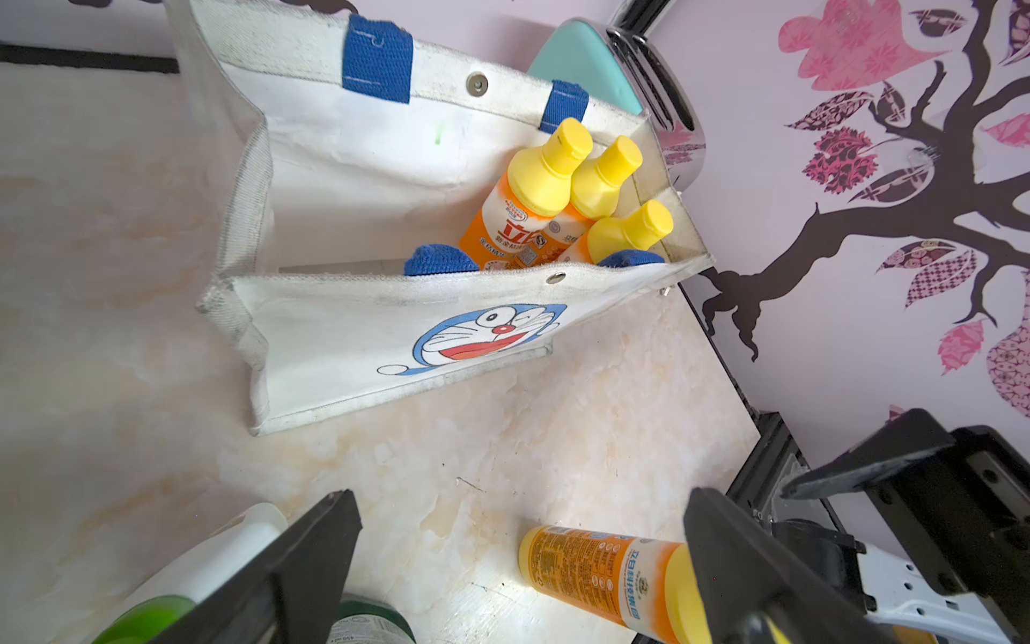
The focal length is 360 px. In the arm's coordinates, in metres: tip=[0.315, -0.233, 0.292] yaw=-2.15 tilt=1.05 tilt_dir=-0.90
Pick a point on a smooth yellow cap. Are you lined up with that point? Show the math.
Smooth yellow cap: pixel (570, 144)
Where the gripper would land if it went straight down: (362, 517)
Error right in the image ≈ 0.058 m
Error up in the image ≈ 0.206 m
Image right, in the arm's axes = (cos(yaw), sin(yaw)) = (cos(-2.15), sin(-2.15)) = (-0.547, -0.837)
Image up, in the arm's axes = (-sin(yaw), cos(yaw)) = (0.837, -0.547)
Move = error right × image right + error up × image up = 0.058 × (-0.547, -0.837) + 0.206 × (0.837, -0.547) = (0.141, -0.161) m
New position = tip + move = (0.315, -0.233) + (0.141, -0.161) = (0.456, -0.394) m
Distance to move = √(0.141² + (-0.161)²) = 0.214 m
Lined up (within 0.02 m)? 0.214 ≥ 0.02, so no
